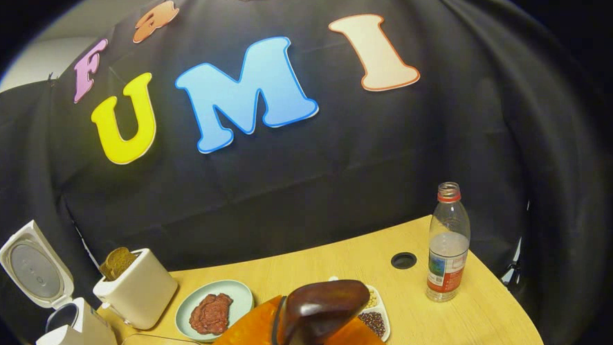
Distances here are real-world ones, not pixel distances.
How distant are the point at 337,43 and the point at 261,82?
244 mm

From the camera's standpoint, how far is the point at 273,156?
0.570m

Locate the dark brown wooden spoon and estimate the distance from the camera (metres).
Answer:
[316, 315], 0.063 metres

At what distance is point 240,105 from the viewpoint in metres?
0.550

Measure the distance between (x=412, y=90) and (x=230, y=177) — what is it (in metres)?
0.570

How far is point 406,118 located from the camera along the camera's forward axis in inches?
21.36

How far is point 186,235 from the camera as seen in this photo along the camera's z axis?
616 millimetres

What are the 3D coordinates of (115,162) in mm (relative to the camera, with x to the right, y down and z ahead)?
(-673, -75, 573)

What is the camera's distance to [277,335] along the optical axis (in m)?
0.074

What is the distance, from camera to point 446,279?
9.84 inches

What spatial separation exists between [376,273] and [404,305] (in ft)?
0.380

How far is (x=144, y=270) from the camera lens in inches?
15.91

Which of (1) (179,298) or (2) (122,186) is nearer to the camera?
(1) (179,298)

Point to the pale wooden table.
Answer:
[488, 344]

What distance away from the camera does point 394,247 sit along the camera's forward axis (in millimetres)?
477

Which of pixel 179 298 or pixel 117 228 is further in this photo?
pixel 117 228

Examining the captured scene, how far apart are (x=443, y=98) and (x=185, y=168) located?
78.3 centimetres

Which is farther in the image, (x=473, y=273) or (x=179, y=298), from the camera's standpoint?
(x=179, y=298)

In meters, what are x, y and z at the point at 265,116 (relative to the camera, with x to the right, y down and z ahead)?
(-0.104, -0.168, 0.554)
